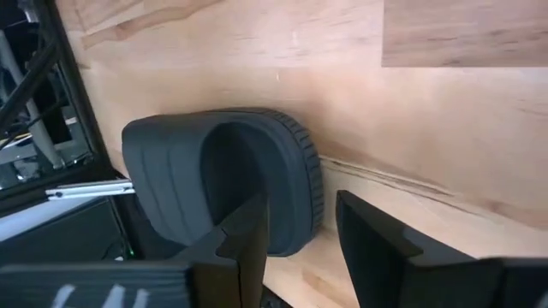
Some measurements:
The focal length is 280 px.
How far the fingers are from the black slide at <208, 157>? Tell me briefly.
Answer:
The gap between the jaw tips and the black slide at <208, 157> is about 5.9 cm.
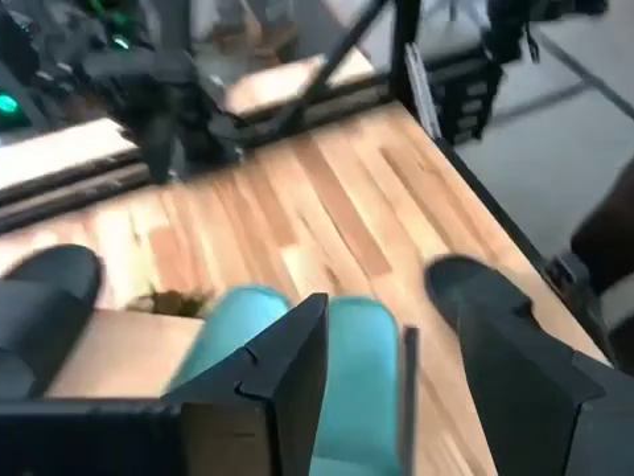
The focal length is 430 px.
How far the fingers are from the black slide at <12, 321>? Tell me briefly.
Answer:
The gap between the jaw tips and the black slide at <12, 321> is about 37.7 cm.
